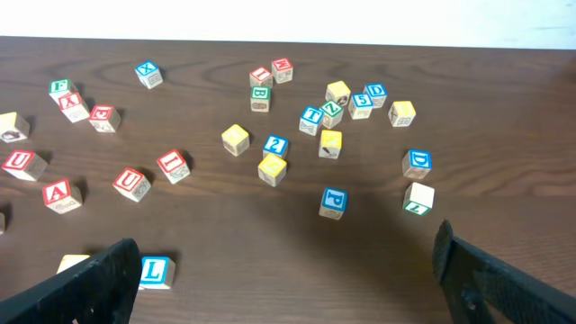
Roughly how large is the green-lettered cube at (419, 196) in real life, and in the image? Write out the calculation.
True span: about 4.0 cm
Opposite edges: (414, 212), (423, 185)
Span in the image = sqrt((423 - 414)^2 + (212 - 185)^2) = 28 px
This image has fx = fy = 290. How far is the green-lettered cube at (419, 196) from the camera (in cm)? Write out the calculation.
Distance from the camera = focal length * true span / span in the image = 290 * 4.0 / 28 = 41.4 cm
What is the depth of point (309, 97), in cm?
52.2
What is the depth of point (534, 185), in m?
0.44
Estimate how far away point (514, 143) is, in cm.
48.6
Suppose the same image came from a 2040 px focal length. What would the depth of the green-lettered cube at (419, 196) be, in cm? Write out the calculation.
Distance from the camera = focal length * true span / span in the image = 2040 * 4.0 / 28 = 291.4 cm
